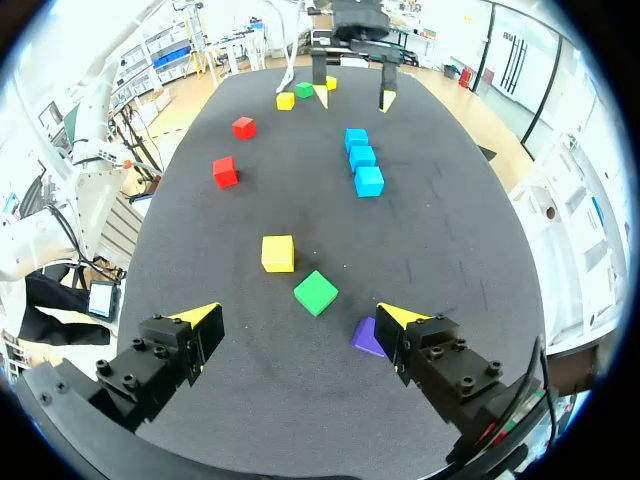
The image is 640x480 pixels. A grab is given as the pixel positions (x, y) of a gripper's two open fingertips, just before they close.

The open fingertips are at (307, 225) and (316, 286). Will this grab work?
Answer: No

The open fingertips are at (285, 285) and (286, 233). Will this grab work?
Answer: Yes

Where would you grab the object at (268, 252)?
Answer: [[257, 258], [304, 257]]

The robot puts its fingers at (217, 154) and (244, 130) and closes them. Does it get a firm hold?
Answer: No

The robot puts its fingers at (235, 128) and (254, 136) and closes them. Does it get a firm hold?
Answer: Yes

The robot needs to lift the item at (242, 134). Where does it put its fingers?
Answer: [[231, 143], [258, 122]]

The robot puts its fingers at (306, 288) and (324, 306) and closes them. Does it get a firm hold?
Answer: No

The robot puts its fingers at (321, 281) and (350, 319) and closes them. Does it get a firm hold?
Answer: No

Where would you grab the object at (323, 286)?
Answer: [[296, 314], [333, 279]]

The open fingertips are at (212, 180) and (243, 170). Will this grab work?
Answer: Yes

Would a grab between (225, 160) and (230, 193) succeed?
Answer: Yes

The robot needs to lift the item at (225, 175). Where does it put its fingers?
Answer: [[211, 180], [244, 171]]

